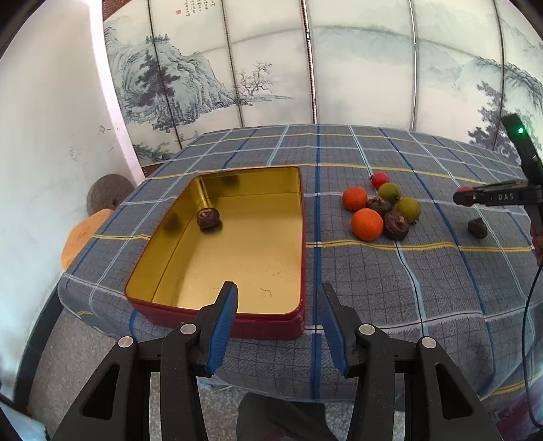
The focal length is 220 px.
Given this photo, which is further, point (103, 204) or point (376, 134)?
point (103, 204)

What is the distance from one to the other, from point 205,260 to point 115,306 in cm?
14.2

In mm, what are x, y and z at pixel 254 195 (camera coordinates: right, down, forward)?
(-28, -43, 364)

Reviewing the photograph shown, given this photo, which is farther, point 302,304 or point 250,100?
point 250,100

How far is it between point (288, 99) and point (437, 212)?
93.6cm

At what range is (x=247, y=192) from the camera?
1.193 ft

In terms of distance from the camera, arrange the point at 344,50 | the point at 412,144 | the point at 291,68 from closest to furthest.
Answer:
the point at 412,144 → the point at 344,50 → the point at 291,68

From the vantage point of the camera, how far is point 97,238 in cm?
33.7

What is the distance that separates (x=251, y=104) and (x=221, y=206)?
3.260 feet

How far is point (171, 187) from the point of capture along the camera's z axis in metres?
0.44

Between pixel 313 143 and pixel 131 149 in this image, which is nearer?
pixel 313 143

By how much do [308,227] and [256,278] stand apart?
0.331 ft

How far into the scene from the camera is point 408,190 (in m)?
0.33

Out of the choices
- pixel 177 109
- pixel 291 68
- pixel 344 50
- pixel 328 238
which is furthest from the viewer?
pixel 177 109

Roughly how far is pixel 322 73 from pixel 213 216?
88.2 centimetres

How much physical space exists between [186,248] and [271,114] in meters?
1.01

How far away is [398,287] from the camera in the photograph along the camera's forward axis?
18.7 centimetres

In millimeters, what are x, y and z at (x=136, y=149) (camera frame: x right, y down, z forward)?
(-1120, -596, 1480)

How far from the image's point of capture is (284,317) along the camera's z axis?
14.6cm

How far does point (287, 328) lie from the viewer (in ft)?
0.51

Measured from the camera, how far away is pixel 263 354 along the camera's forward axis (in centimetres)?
16.4

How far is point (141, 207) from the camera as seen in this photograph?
40.1 centimetres

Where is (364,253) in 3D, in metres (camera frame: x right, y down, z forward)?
(0.106, 0.036, 0.230)
